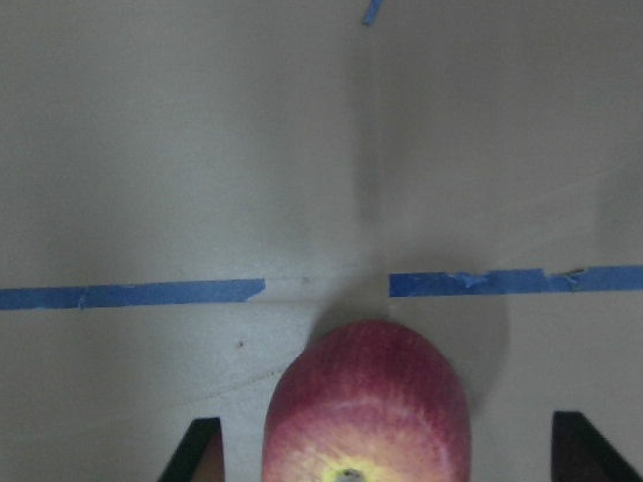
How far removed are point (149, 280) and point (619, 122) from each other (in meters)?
0.191

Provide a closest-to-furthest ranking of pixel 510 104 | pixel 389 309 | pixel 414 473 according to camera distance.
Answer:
pixel 414 473
pixel 510 104
pixel 389 309

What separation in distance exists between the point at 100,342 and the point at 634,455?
23.0cm

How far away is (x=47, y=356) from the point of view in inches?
9.81

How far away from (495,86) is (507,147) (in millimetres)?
22

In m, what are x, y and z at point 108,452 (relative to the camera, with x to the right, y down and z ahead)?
(-0.099, 0.099, 0.258)

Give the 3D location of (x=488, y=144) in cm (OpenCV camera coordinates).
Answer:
(6.1, -3.5, 19.4)

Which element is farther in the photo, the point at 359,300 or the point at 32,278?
the point at 32,278

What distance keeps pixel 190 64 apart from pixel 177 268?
0.081 meters

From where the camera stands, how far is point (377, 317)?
0.219 metres

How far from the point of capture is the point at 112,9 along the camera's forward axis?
20.3 cm

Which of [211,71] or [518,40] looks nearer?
[518,40]

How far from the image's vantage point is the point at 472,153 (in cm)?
19.5

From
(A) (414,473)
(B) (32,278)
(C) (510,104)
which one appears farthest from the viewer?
(B) (32,278)

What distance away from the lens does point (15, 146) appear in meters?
0.224

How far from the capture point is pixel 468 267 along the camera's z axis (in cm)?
20.7

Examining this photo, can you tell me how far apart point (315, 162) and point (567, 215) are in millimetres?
96

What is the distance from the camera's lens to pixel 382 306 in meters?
0.217

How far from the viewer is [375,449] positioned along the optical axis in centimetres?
16.4

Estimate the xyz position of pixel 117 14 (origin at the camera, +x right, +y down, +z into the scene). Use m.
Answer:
(-0.076, -0.084, 0.203)

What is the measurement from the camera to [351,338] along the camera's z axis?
0.651ft

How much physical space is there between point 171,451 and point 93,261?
9.4cm

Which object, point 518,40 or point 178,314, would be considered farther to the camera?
point 178,314
